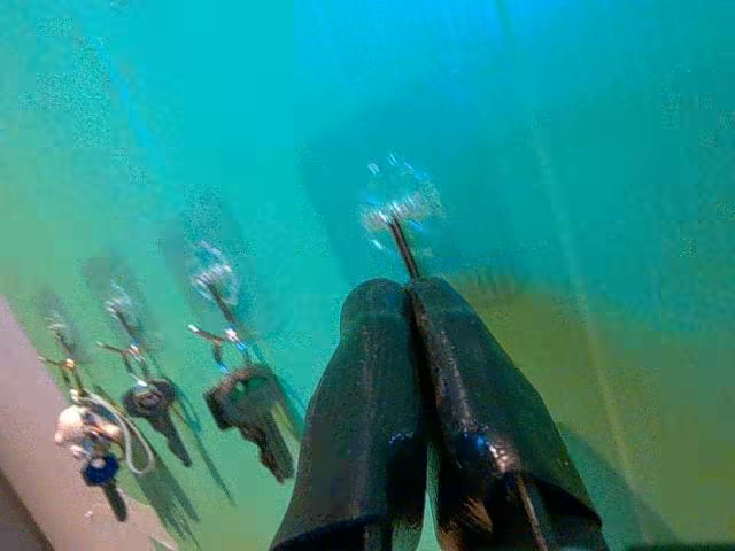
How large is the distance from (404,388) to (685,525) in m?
0.087

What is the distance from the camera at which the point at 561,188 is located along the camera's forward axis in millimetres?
92

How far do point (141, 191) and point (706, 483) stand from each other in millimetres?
196

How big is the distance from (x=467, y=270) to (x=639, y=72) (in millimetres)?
52

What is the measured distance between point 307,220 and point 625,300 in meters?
0.083

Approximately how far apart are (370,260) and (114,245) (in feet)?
0.476

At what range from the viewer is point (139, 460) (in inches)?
11.34

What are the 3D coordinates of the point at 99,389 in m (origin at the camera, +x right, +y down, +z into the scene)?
(-0.177, 0.078, 0.302)

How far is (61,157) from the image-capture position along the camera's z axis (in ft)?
0.687

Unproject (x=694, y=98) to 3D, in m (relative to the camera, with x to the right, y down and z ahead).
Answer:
(0.053, -0.028, 0.075)

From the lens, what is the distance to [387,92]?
0.104m

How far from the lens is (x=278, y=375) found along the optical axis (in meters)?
0.176

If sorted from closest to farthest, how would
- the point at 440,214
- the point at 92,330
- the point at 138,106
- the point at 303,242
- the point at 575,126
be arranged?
the point at 575,126 < the point at 440,214 < the point at 303,242 < the point at 138,106 < the point at 92,330

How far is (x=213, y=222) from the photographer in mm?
161

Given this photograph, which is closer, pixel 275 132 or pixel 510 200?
pixel 510 200

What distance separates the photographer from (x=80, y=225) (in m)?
0.224

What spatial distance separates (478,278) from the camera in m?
0.110

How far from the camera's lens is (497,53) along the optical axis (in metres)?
0.088

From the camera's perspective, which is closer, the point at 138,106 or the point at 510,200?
the point at 510,200

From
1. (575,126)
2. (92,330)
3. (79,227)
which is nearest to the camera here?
(575,126)

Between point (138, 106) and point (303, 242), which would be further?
point (138, 106)

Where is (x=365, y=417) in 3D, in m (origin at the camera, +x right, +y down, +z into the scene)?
(0.000, 0.019, 0.061)

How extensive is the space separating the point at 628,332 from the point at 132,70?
0.166m
